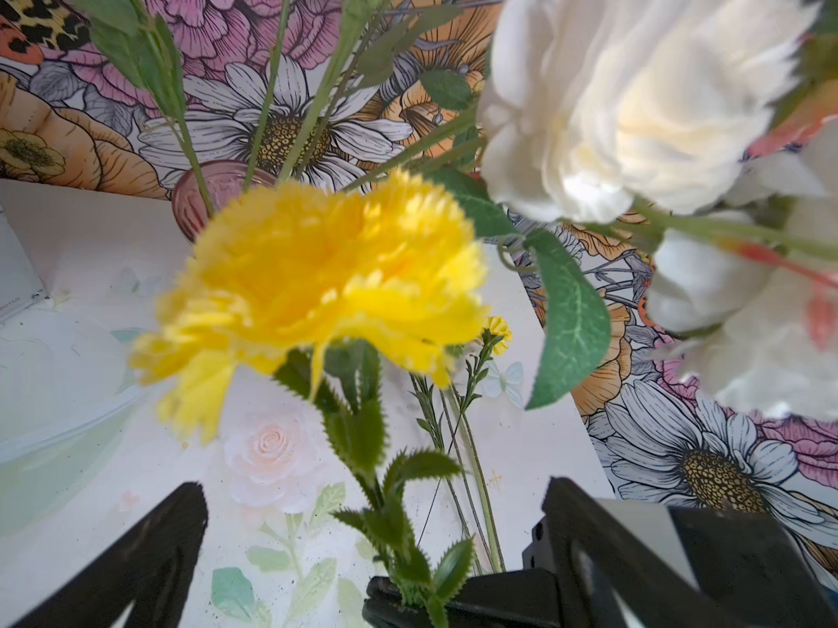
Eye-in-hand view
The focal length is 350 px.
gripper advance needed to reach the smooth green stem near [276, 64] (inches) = 14.7
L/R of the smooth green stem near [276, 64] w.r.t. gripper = left
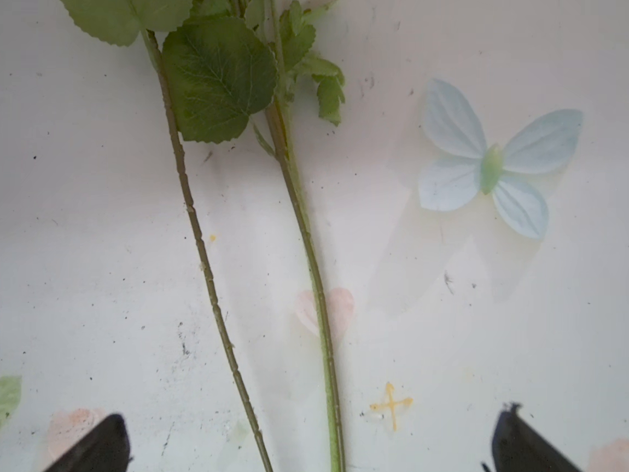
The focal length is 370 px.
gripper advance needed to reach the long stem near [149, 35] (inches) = 6.5
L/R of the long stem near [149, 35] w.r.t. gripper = left
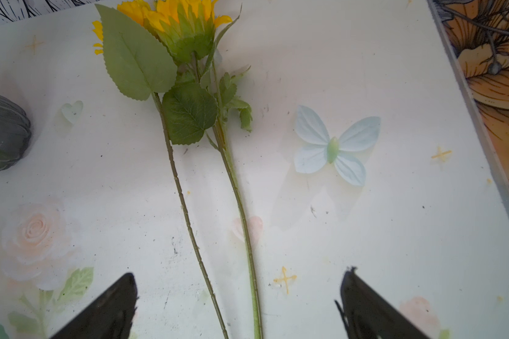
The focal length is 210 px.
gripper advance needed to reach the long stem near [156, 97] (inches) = 7.1
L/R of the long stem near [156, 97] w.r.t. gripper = left
